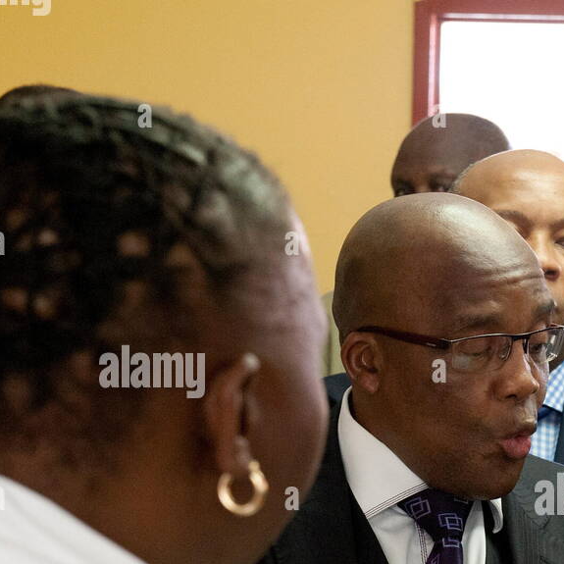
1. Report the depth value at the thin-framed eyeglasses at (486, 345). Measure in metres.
around 1.95m
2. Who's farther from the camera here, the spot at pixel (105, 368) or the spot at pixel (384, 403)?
the spot at pixel (384, 403)
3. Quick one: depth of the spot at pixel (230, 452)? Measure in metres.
around 1.28m
